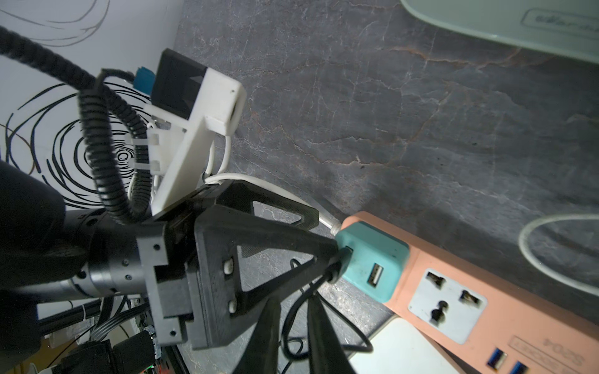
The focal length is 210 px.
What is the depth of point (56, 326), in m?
0.567
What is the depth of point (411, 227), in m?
0.173
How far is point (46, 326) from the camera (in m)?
0.553
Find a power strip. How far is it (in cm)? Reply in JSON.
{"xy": [500, 328], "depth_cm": 11.8}
